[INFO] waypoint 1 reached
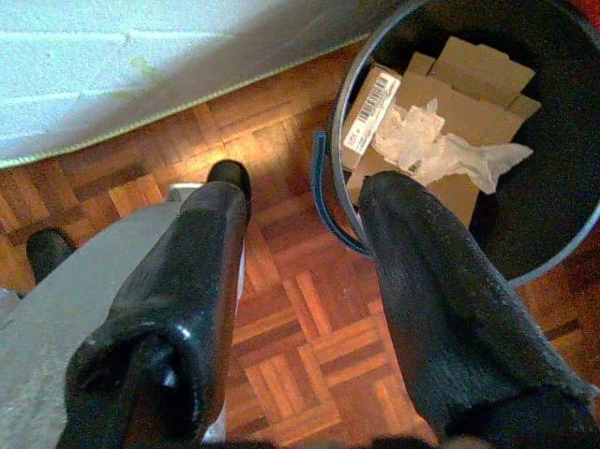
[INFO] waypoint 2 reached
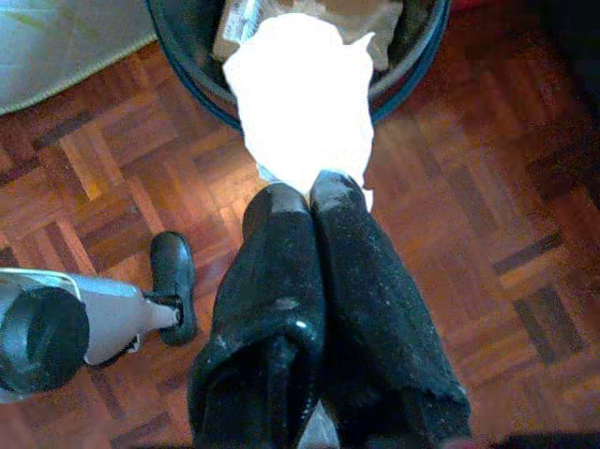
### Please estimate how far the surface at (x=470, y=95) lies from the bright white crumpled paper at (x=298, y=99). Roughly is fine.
That's roughly 24 inches.

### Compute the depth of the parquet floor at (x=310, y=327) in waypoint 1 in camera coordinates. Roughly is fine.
28 inches, roughly.

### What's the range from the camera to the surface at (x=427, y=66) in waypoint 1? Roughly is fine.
Roughly 18 inches.

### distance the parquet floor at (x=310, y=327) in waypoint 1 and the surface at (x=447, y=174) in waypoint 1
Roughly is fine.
Estimated: 15 inches.

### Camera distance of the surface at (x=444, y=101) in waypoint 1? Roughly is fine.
Maybe 19 inches.

